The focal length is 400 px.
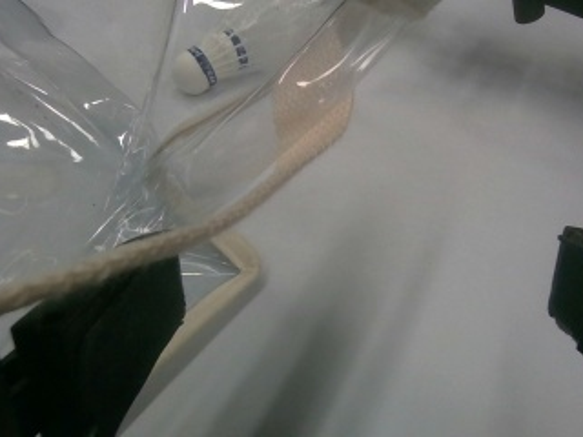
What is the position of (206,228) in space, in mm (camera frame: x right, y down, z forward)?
(-36, 4, 176)

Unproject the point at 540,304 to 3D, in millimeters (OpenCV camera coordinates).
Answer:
(123, 43, 185)

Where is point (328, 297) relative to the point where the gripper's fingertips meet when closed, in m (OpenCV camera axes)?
(-0.003, 0.028, 0.064)

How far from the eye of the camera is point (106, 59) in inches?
11.08

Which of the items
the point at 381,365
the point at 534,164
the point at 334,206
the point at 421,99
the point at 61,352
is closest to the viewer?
the point at 61,352

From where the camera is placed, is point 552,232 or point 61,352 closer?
point 61,352

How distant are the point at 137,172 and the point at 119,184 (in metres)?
0.012

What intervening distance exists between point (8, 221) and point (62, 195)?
0.078 ft

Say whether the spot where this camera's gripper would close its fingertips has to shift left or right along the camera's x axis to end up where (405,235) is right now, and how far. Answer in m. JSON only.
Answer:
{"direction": "right", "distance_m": 0.040}

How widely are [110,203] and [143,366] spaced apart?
13.8 cm

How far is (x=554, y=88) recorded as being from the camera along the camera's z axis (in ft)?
1.080

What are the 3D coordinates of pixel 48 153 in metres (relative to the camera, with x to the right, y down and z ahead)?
(-0.125, -0.033, 0.215)

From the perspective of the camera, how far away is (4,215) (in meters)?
0.188

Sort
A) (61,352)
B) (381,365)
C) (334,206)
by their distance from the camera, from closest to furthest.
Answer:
(61,352), (381,365), (334,206)

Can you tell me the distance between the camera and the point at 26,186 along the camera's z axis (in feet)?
0.654

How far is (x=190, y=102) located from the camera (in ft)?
0.851

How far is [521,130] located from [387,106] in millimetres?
105

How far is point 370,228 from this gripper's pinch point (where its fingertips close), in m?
0.095

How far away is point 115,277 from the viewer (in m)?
0.072

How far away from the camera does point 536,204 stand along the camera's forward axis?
0.759ft

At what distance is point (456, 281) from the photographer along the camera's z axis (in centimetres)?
18.9

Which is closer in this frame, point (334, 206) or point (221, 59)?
point (334, 206)

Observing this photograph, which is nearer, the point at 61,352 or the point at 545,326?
the point at 61,352

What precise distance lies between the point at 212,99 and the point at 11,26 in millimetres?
157

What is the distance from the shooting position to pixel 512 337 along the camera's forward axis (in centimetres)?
17.2

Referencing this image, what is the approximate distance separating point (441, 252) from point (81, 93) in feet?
0.765

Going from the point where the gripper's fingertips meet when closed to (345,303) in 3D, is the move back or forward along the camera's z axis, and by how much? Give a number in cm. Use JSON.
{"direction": "forward", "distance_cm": 6.3}
